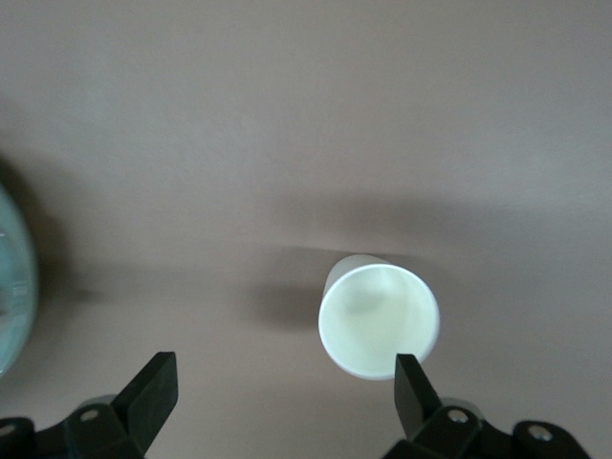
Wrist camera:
Question: How far forward of the tool tip is the cup near (379,315), along the tool axis?
Answer: 145 mm

Question: What's the sideways correction so the jaws line up with the cup near (379,315)?
Answer: right by 69 mm

